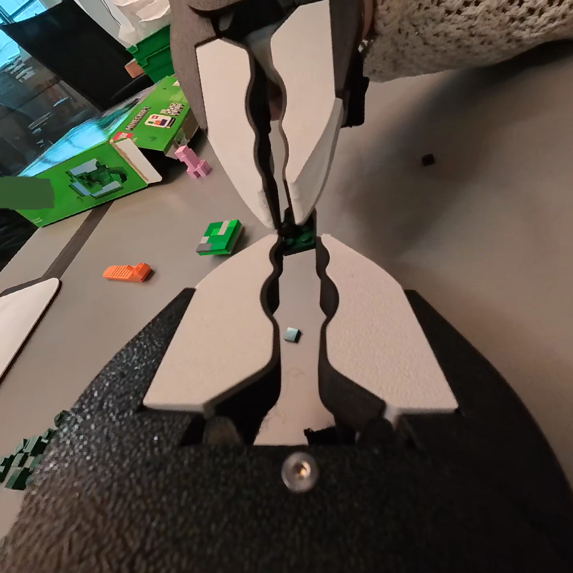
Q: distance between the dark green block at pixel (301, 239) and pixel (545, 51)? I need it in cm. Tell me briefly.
roughly 30 cm
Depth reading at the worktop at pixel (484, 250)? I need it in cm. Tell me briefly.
That's 16 cm.
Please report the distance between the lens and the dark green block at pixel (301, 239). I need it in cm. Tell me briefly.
Estimated at 14 cm.
